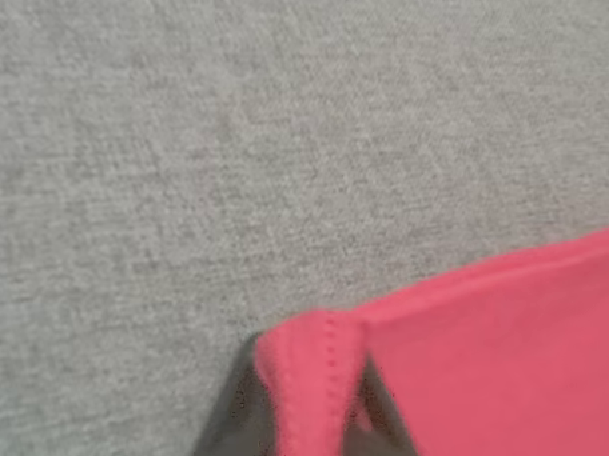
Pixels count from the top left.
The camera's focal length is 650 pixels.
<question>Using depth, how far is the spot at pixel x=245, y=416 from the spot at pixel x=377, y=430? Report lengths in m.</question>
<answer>Around 0.017 meters.</answer>
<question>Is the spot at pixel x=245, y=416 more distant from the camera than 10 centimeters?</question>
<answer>no</answer>
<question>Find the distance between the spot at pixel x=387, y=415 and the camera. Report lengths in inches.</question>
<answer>Approximately 3.3 inches.</answer>
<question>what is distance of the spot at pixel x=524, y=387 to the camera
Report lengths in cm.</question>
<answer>Estimated at 11.1 centimeters.</answer>
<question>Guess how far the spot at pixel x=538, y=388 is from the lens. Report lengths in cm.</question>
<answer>11.2 centimeters from the camera.</answer>
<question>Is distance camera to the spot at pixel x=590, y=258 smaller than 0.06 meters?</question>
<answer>no</answer>
